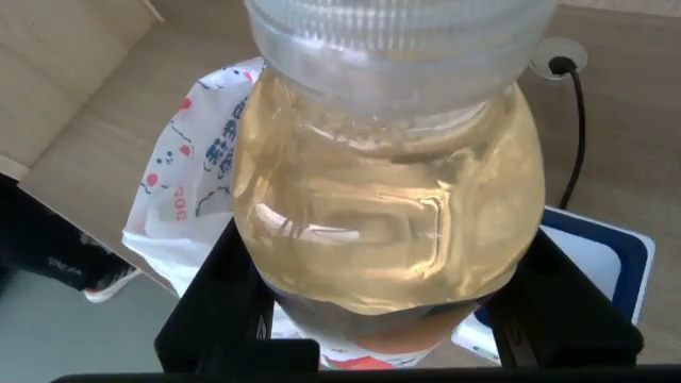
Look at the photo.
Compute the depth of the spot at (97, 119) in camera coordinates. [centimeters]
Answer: 52.4
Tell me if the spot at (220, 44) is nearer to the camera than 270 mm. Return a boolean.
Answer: false
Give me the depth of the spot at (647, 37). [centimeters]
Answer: 38.1
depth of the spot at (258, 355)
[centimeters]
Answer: 6.3
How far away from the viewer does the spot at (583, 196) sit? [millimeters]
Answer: 315
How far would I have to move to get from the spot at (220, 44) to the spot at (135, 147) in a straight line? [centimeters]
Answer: 20.5
